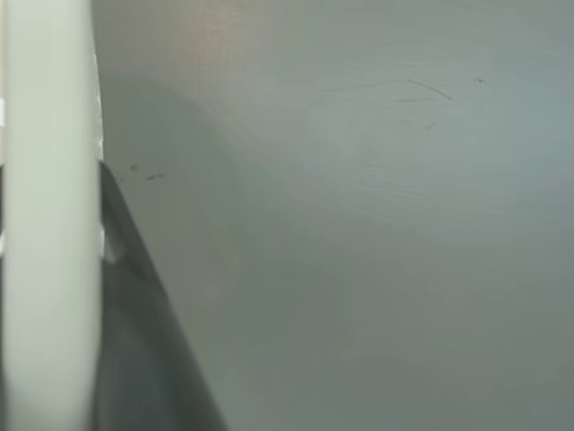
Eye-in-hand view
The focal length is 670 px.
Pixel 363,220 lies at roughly 37.2 centimetres from the camera.
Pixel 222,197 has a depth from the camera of 35.1 centimetres.
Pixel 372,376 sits 37.3 centimetres from the camera.
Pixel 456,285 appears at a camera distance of 37.8 centimetres.
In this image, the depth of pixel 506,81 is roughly 39.1 centimetres.
